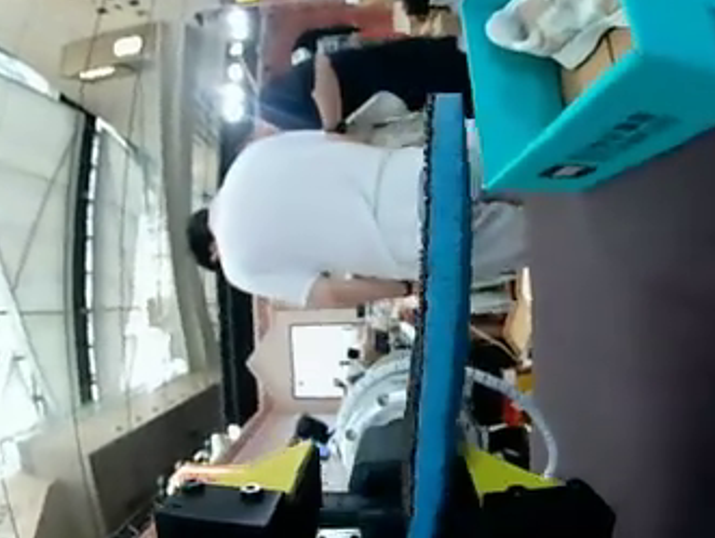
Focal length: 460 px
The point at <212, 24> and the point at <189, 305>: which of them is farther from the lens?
Of the point at <212, 24> and the point at <189, 305>, the more distant from the viewpoint is the point at <189, 305>.
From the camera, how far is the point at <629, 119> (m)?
From where the picture was taken, the point at <629, 119> is about 0.30 metres away.
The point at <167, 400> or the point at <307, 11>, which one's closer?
Of the two, the point at <307, 11> and the point at <167, 400>, the one nearest the camera is the point at <307, 11>.
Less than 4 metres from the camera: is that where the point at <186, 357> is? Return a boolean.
false
